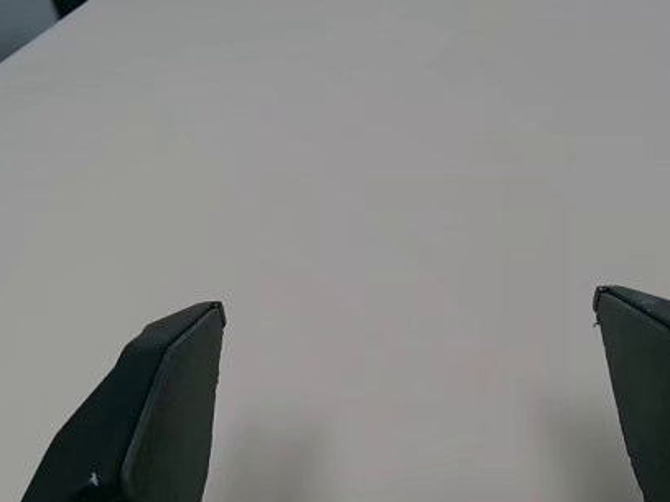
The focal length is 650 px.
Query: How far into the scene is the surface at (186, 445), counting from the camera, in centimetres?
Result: 9.9 cm
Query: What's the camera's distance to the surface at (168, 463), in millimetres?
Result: 91 mm
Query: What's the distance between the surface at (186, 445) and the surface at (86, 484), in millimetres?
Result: 25 mm
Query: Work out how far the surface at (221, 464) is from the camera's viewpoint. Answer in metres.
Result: 0.159 m
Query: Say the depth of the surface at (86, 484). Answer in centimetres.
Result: 7.5 cm
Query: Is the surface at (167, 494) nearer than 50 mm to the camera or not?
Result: no
